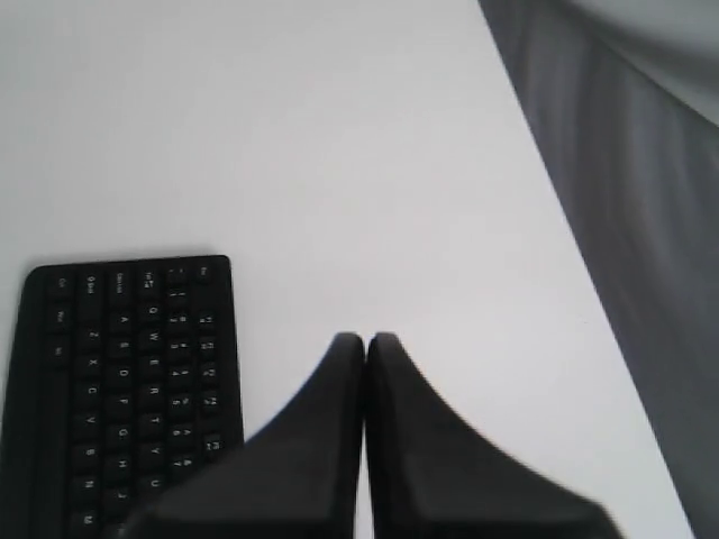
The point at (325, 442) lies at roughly 7.2 centimetres from the camera.
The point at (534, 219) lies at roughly 55.8 centimetres from the camera.
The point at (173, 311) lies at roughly 39.8 centimetres from the camera.
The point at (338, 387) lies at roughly 9.0 centimetres from the camera.
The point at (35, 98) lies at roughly 47.1 centimetres from the camera.
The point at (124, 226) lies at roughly 44.0 centimetres from the camera.
